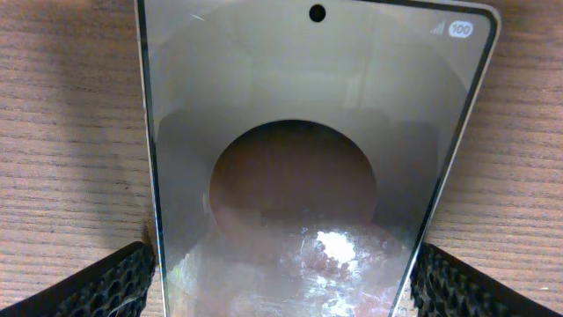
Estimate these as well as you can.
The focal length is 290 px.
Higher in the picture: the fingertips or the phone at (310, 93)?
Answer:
the phone at (310, 93)
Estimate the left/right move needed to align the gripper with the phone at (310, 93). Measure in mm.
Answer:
right by 7
